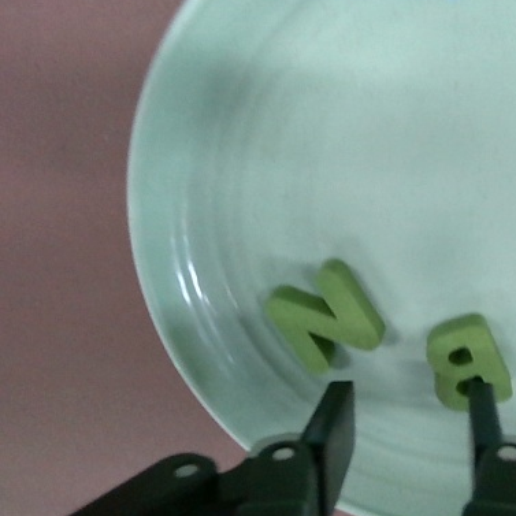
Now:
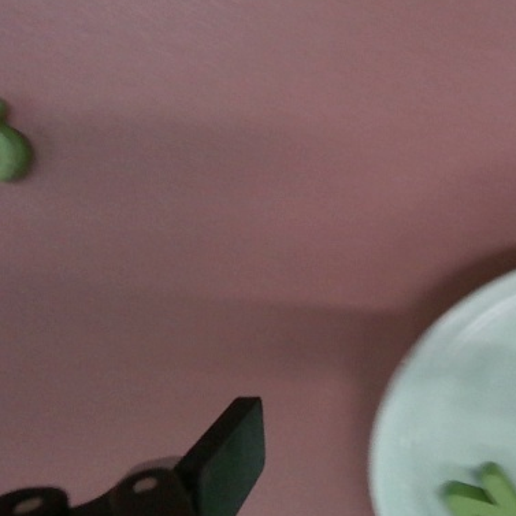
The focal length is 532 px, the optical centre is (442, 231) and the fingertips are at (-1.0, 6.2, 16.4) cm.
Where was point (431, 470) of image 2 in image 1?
[249, 266]
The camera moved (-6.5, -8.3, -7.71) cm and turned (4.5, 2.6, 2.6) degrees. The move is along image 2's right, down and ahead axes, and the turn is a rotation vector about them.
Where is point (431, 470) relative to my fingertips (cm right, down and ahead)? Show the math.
Same point in image 1: (249, 266)
Lens distortion: small
Without the rotation = (249, 266) rotated by (-4.5, -2.6, -2.6) degrees = (222, 319)
Parallax in x = 222 − 431 = -209 px
Pixels from centre = 222 − 442 = -220 px
Depth = (focal length × move right − pixels from centre × move ahead) ÷ parallax = (532 × (-6.5) − (-220) × (-7.71)) ÷ (-209) = (-3458 − 1696.2) ÷ (-209) = -5154.2 ÷ (-209) = 24.7 cm
Right of the camera = (x − centre x) × depth ÷ focal length = (431 − 442) × 24.7 ÷ 532 = -0.5 cm
Down from the camera = (y − centre y) × depth ÷ focal length = (470 − 231) × 24.7 ÷ 532 = 11.1 cm
From the fingertips = (right, down, depth) − fingertips = (-0.5, 11.1, 24.7) − (-1.0, 6.2, 16.4) = (0.5, 4.9, 8.3) cm
Between the fingers? no
